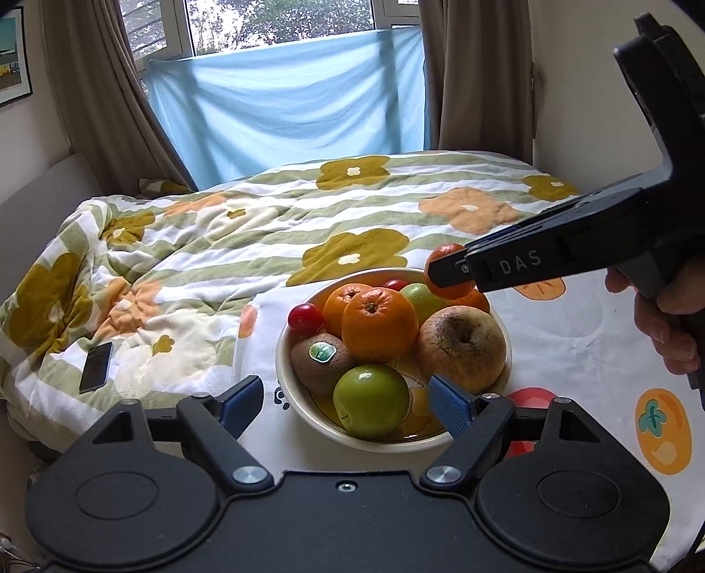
If I'm looking through this camera, how far away is the kiwi?
(1) 10.0in
(2) 6.7in
(3) 4.5in
Answer: (1)
Of the two, the brownish apple located at (460, 347) and the dark phone, which one is farther back?
(1) the dark phone
(2) the brownish apple
Answer: (1)
For a 3in opening, is the green apple located at (369, 405) narrow enough?
(1) No
(2) Yes
Answer: (2)
camera to the cream bowl distance pls
(1) 17.9in
(2) 10.8in
Answer: (2)
